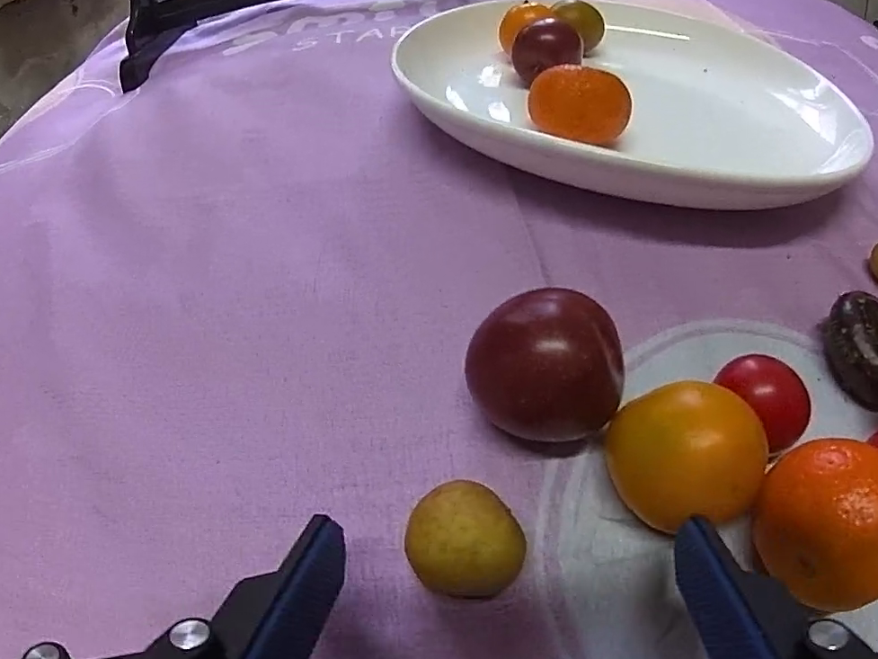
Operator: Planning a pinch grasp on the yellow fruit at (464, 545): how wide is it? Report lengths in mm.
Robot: About 25 mm across.
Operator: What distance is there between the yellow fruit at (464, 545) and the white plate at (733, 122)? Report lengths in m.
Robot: Straight line: 0.270 m.
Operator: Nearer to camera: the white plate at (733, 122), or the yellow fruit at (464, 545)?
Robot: Going with the yellow fruit.
